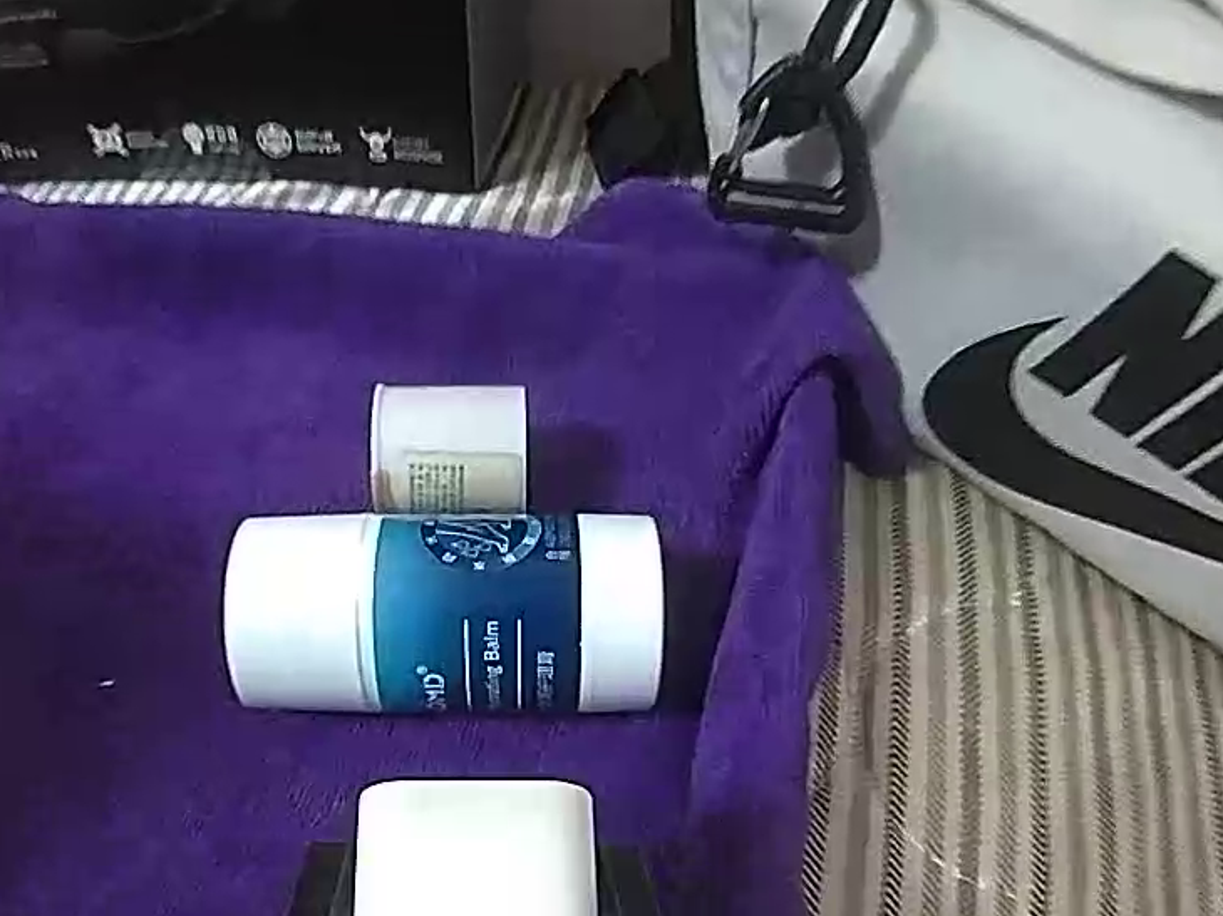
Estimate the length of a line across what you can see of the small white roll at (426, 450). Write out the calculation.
Real size: about 3.2 cm
Edge pixels: (369, 450), (528, 450)
Size in pixels = 528 - 369 = 159 px
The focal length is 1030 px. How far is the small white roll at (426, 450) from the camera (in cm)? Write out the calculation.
Distance from the camera = focal length * real size / size in pixels = 1030 * 3.2 / 159 = 20.7 cm
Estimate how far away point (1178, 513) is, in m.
0.173
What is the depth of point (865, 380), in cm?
20.4
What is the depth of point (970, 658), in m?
0.203
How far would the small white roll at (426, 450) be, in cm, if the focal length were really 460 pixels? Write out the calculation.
Distance from the camera = focal length * real size / size in pixels = 460 * 3.2 / 159 = 9.3 cm
